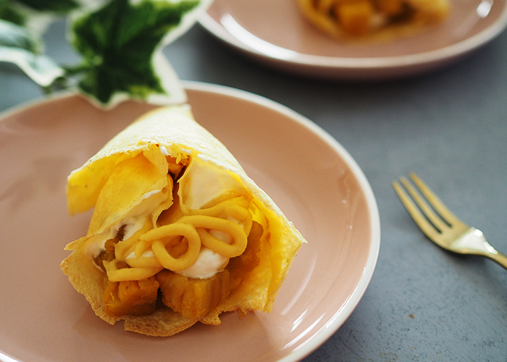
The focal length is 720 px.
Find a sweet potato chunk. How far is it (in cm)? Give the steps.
Pixel: (193, 292)
Endpoints: (161, 291), (228, 293)
Size in the image = sqrt((228 - 161)**2 + (293 - 291)**2) = 67 px
Real size ~ 2.9 cm
Distance from the camera = focal length * real size / size in the image = 720 * 2.9 / 67 = 31.2 cm
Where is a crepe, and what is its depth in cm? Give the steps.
Pixel: (174, 229)
Endpoints: (85, 164), (271, 301)
Size in the image = sqrt((271 - 85)**2 + (301 - 164)**2) = 231 px
Real size ~ 10.3 cm
Distance from the camera = focal length * real size / size in the image = 720 * 10.3 / 231 = 32.1 cm
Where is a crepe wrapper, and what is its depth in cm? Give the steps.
Pixel: (154, 179)
Endpoints: (91, 158), (274, 297)
Size in the image = sqrt((274 - 91)**2 + (297 - 158)**2) = 230 px
Real size ~ 10.3 cm
Distance from the camera = focal length * real size / size in the image = 720 * 10.3 / 230 = 32.2 cm
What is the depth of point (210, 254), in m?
0.314
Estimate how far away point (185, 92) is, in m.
0.416
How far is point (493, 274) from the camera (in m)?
0.355
